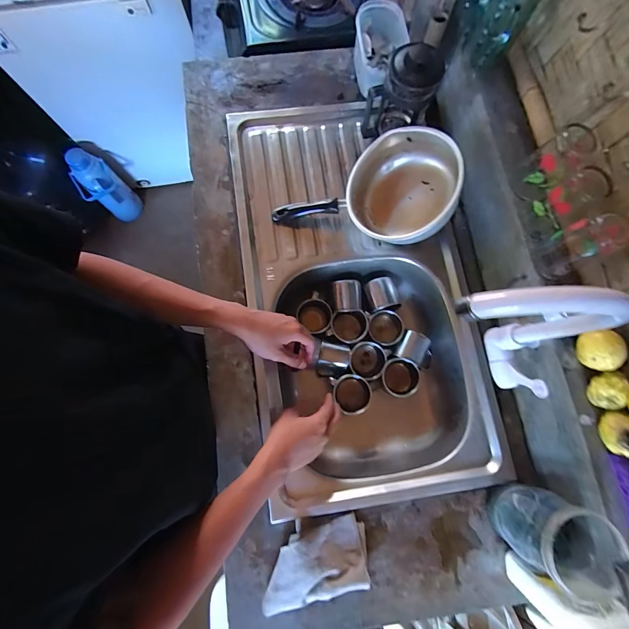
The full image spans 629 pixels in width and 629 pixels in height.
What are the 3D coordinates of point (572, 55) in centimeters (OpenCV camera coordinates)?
(38.4, -38.5, 50.6)

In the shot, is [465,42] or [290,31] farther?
[290,31]

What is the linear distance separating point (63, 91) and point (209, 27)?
1.946 feet

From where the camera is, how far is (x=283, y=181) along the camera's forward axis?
66.7 centimetres

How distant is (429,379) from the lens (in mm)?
698

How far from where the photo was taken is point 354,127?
0.715m

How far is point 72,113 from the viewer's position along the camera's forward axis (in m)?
1.207

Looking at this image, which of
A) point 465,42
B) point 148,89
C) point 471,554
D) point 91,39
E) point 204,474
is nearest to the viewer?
point 204,474

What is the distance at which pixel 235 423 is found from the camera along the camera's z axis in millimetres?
573

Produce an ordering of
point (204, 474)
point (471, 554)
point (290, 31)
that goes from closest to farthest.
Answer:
1. point (204, 474)
2. point (471, 554)
3. point (290, 31)

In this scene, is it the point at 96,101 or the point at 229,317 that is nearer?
the point at 229,317

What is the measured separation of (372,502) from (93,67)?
4.584ft

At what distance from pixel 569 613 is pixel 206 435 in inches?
19.17

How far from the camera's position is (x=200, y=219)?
650 mm

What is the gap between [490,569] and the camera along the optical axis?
0.533m

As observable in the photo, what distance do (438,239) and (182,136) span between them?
1.164 meters

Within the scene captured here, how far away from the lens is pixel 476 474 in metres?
0.553

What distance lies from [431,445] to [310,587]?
30.5 centimetres

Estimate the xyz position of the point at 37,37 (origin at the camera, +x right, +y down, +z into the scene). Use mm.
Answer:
(-752, -751, 925)

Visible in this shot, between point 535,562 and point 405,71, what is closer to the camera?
point 535,562

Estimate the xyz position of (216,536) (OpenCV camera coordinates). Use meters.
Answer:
(-0.121, 0.274, 0.420)

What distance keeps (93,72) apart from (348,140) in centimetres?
91.5

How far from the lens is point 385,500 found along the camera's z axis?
541 millimetres
